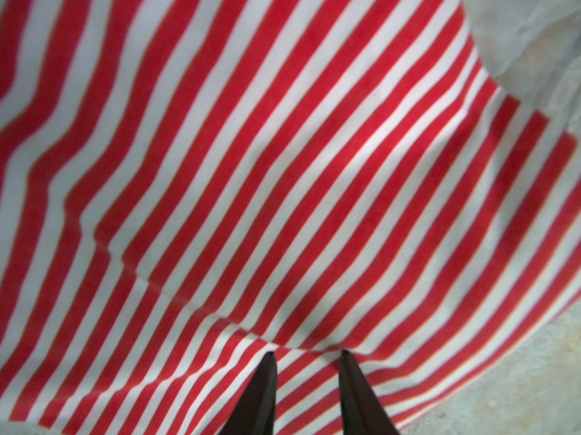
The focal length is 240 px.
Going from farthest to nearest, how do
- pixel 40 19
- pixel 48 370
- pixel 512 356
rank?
pixel 512 356, pixel 48 370, pixel 40 19

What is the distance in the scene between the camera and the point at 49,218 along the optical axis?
0.086 m

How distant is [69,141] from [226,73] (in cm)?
5.1

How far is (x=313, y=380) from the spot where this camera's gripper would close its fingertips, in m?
0.018

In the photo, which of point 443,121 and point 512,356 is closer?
point 443,121

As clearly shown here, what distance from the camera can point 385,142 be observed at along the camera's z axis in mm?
82

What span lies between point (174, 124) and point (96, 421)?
0.121m

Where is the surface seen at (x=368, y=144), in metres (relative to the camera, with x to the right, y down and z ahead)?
(0.027, -0.023, 0.082)

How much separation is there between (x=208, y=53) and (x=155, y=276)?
2.83 inches

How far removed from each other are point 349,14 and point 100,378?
0.490 feet

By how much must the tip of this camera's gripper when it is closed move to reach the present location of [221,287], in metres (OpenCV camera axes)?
(-0.032, -0.027, 0.002)

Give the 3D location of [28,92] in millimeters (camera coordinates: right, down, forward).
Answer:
(-72, -32, 74)

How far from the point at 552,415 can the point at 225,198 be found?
0.263m

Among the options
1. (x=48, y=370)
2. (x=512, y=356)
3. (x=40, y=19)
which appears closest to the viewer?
(x=40, y=19)

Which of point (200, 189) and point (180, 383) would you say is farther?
point (180, 383)

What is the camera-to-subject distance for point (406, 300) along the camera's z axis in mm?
90

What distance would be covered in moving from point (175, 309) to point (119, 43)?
83 mm

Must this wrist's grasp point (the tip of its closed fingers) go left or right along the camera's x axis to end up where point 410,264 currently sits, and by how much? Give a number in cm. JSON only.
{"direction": "right", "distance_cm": 3.9}

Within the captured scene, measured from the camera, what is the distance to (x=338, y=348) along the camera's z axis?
0.319 feet

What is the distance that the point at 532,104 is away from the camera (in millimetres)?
96

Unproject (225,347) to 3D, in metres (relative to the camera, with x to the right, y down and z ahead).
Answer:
(-0.027, 0.051, 0.104)

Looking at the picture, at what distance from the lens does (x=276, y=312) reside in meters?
0.097

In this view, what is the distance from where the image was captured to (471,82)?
0.252 feet

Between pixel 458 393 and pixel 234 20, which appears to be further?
pixel 458 393

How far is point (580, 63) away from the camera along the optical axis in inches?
3.64

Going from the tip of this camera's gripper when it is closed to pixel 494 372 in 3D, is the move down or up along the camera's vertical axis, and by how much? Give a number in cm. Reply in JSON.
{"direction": "down", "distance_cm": 3.9}

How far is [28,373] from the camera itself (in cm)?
9.8
